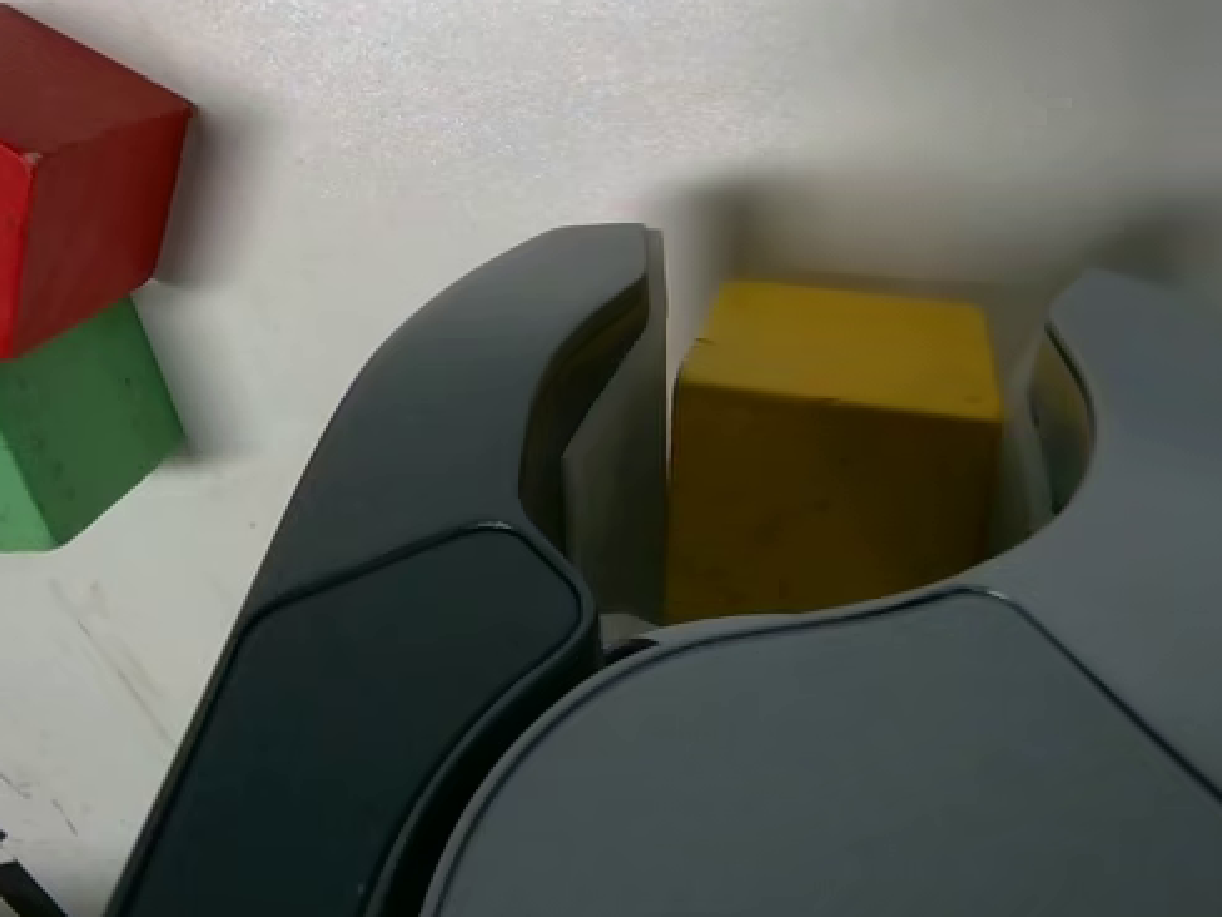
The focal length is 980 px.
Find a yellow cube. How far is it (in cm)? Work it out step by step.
Pixel: (837, 447)
Edge pixels: (674, 450), (1000, 450)
Size in the image = 1000 − 674 = 326 px
Physical size ≈ 3.8 cm
Distance from the camera = focal length × physical size ÷ size in the image = 980 × 3.8 ÷ 326 = 11.4 cm
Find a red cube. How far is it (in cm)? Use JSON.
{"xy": [1, 174], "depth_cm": 14.8}
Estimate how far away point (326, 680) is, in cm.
6.7
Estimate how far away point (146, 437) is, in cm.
20.2
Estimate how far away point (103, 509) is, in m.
0.192
